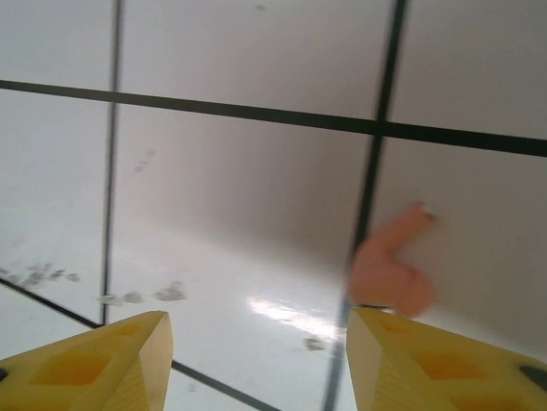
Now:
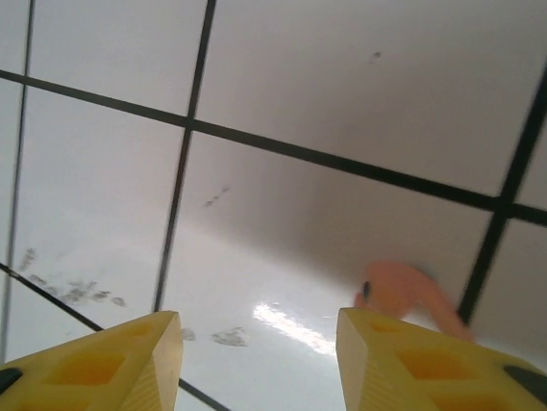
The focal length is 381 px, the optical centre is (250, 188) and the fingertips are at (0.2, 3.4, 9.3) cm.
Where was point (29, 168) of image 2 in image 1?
out of view
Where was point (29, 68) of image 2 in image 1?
out of view
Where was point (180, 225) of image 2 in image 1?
[117, 195]
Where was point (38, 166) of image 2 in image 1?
out of view
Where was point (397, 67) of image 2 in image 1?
[279, 17]
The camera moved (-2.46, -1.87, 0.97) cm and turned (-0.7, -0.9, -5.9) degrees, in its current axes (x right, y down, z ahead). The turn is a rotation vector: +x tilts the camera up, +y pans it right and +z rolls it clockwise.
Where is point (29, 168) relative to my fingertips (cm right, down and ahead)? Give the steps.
Same point in image 1: out of view, so can't triangulate
Depth ≈ 18.4 cm
Right of the camera = (x - centre x) * depth / focal length = (29 - 250) * 18.4 / 381 = -10.7 cm
Down from the camera = (y - centre y) * depth / focal length = (168 - 188) * 18.4 / 381 = -1.0 cm
From the fingertips = (right, down, depth) - fingertips = (-10.7, -1.0, 18.4) - (0.2, 3.4, 9.3) = (-10.9, -4.4, 9.1) cm
If I closed now, would that point be between the fingertips? no
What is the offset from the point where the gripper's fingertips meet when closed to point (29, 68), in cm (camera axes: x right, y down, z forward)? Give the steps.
Same point in image 1: out of view, so can't triangulate
Depth ≈ 17.8 cm
Right of the camera ≈ -10.5 cm
Down from the camera ≈ -5.7 cm
From the fingertips = (right, down, depth) - fingertips = (-10.5, -5.7, 17.8) - (0.2, 3.4, 9.3) = (-10.7, -9.1, 8.5) cm
If I closed now, would that point be between the fingertips? no
